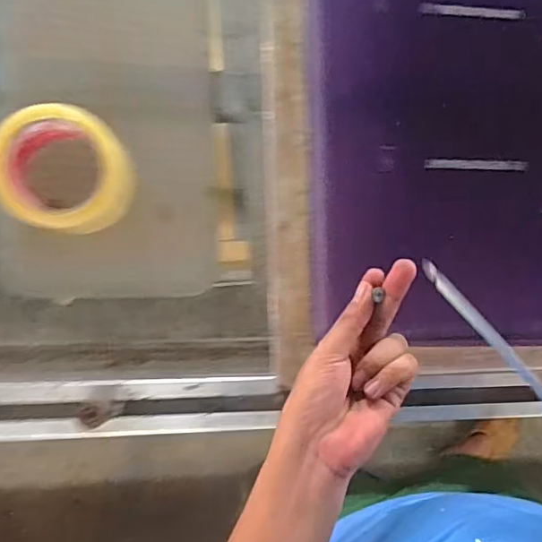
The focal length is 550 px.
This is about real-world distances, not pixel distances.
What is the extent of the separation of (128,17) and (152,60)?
44mm

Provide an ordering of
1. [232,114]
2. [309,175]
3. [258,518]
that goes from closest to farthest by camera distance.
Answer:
[258,518] < [309,175] < [232,114]

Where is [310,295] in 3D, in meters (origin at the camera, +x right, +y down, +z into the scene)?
(0.040, 0.025, 0.526)

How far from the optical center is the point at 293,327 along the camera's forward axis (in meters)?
0.521

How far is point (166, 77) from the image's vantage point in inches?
23.43

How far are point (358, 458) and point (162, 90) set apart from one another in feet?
1.341

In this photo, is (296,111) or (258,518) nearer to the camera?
(258,518)

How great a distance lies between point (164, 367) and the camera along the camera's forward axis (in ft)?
1.910

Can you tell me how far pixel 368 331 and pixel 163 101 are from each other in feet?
1.087

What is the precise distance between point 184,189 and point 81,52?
0.154 m

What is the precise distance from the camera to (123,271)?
0.589 meters

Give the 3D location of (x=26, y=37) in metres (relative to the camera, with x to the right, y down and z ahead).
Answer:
(-0.213, -0.210, 0.599)

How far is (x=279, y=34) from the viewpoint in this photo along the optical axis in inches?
21.53

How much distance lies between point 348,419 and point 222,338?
240 mm

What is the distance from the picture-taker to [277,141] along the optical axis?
54.0 cm

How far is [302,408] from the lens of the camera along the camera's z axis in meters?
0.368

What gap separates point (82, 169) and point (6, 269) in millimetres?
118

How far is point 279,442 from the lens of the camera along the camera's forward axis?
14.56 inches

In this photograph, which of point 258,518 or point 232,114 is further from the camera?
point 232,114

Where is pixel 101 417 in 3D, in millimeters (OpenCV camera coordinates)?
(-145, 134, 531)

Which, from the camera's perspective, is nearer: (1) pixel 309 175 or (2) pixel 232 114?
(1) pixel 309 175

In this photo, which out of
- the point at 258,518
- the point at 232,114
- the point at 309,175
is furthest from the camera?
the point at 232,114

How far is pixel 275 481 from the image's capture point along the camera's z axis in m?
0.362
